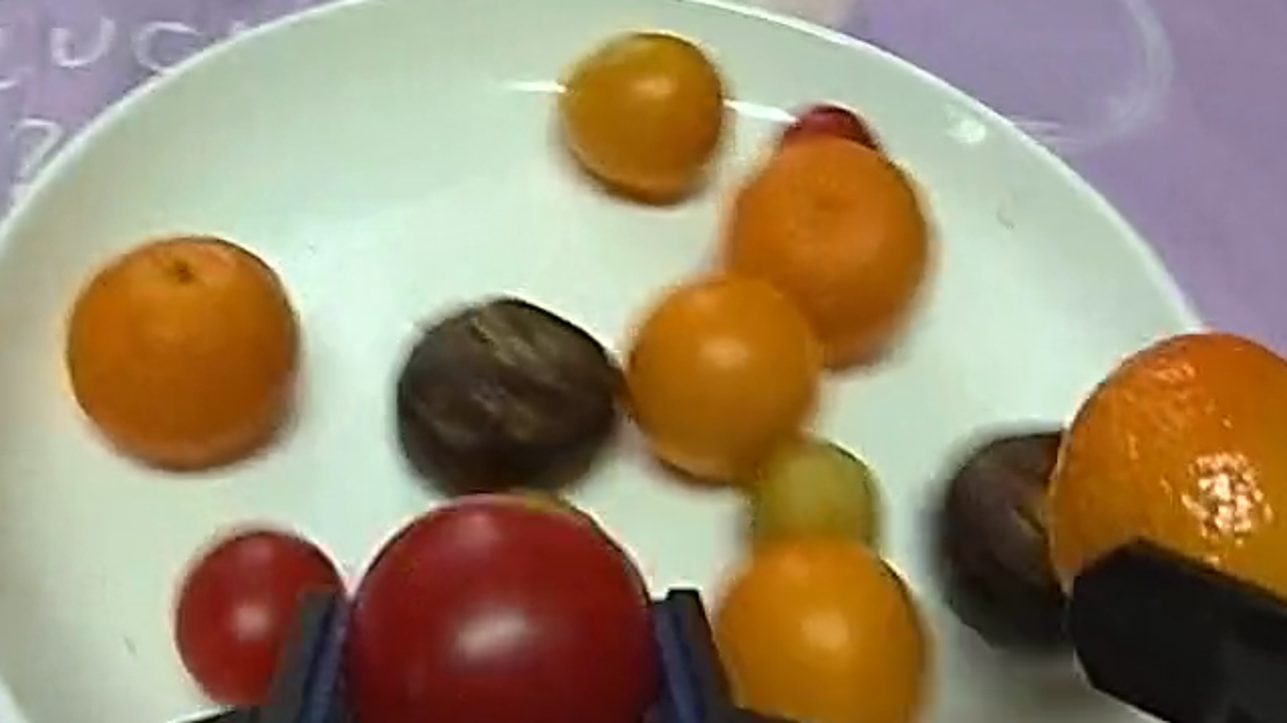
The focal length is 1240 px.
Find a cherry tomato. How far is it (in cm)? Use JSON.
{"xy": [498, 625], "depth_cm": 10.5}
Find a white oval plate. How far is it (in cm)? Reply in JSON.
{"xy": [375, 141], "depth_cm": 29.0}
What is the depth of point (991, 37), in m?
0.344
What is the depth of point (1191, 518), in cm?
11.6
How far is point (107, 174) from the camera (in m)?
0.254
